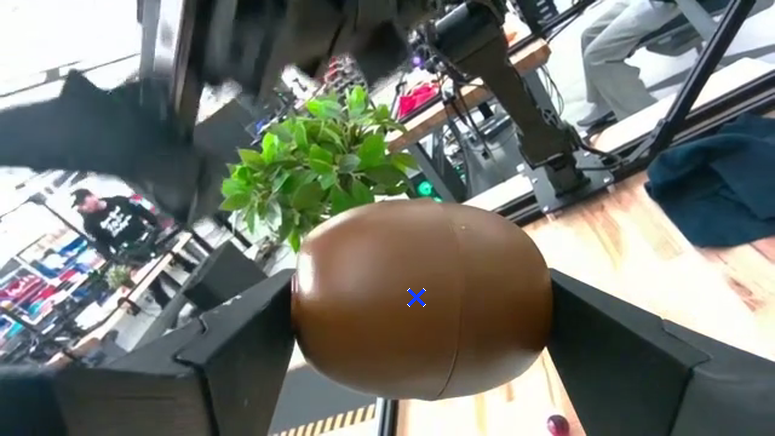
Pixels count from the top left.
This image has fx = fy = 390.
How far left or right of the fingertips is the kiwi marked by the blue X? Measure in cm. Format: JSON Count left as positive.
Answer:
{"left_cm": 0.5}
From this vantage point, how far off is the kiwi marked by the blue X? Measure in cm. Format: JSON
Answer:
{"value_cm": 7.5}
